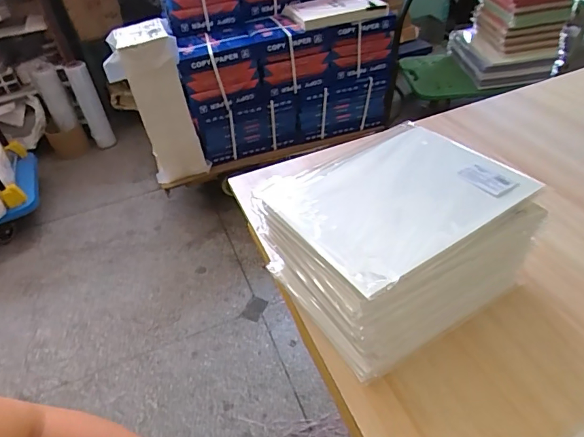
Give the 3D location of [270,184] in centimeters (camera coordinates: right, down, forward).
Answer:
(-2.7, -4.4, 55.2)

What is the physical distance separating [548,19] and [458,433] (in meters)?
2.19

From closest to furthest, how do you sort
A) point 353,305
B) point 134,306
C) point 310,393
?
point 353,305, point 310,393, point 134,306

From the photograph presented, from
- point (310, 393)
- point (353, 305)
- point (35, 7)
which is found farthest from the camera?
point (35, 7)

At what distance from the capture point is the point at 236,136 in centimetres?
184.2

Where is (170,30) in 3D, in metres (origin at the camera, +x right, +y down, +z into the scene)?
(-0.519, -0.806, 1.853)

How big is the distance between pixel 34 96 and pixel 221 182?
131.4 centimetres

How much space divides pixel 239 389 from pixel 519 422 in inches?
41.34

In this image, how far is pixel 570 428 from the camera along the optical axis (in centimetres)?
43.1

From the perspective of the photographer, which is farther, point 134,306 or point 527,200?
point 134,306

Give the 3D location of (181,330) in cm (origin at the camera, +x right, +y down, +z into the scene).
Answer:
(-39.5, 39.9, 154.1)

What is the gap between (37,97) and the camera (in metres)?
2.41

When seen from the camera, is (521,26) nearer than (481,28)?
Yes

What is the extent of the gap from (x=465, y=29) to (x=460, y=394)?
248.8 cm

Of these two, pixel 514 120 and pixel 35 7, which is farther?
pixel 35 7

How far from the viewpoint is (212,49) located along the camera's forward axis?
1648 mm

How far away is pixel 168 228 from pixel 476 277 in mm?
1621

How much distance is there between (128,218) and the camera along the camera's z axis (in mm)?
2057

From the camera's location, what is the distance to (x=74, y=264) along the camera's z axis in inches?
73.28

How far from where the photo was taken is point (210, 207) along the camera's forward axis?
200.2cm

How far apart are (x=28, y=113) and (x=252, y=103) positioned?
4.841ft

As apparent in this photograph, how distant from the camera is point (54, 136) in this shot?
2503mm

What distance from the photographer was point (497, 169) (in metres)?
0.50
